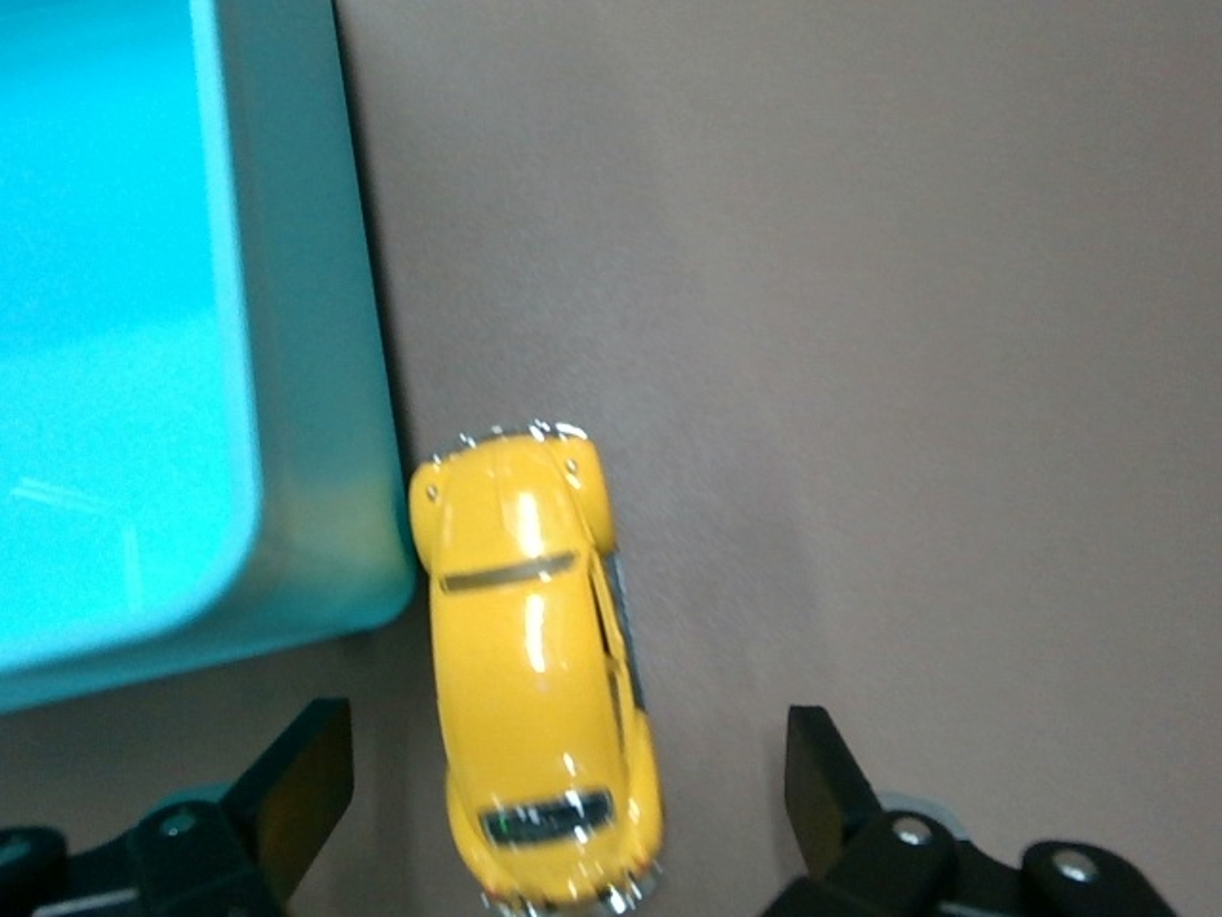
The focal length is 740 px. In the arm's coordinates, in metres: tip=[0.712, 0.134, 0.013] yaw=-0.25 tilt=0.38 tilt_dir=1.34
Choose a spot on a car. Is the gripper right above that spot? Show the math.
Car: pixel (554, 791)
Spot straight below the gripper: (570, 746)
Error right in the image ≈ -0.002 m
Error up in the image ≈ -0.008 m
Image right, in the arm's axes = (cos(yaw), sin(yaw)) = (cos(-0.25), sin(-0.25)) = (0.969, -0.247)
Image up, in the arm's axes = (-sin(yaw), cos(yaw)) = (0.247, 0.969)
Move = error right * image right + error up * image up = -0.002 * (0.969, -0.247) + (-0.008) * (0.247, 0.969) = (-0.004, -0.007) m
Goal = tip + move = (0.712, 0.134) + (-0.004, -0.007) = (0.708, 0.127) m
Length of the move = sqrt((-0.004)^2 + (-0.007)^2) = 0.008 m
Lined up (within 0.02 m)? 0.008 < 0.02, so yes
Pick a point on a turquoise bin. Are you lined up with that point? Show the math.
Turquoise bin: pixel (201, 476)
Spot straight below the gripper: (570, 746)
Error right in the image ≈ -0.101 m
Error up in the image ≈ 0.068 m
Image right, in the arm's axes = (cos(yaw), sin(yaw)) = (cos(-0.25), sin(-0.25)) = (0.969, -0.247)
Image up, in the arm's axes = (-sin(yaw), cos(yaw)) = (0.247, 0.969)
Move = error right * image right + error up * image up = -0.101 * (0.969, -0.247) + 0.068 * (0.247, 0.969) = (-0.081, 0.091) m
Goal = tip + move = (0.712, 0.134) + (-0.081, 0.091) = (0.631, 0.225) m
Length of the move = sqrt((-0.081)^2 + 0.091^2) = 0.122 m
Lined up (within 0.02 m)? 0.122 >= 0.02, so no
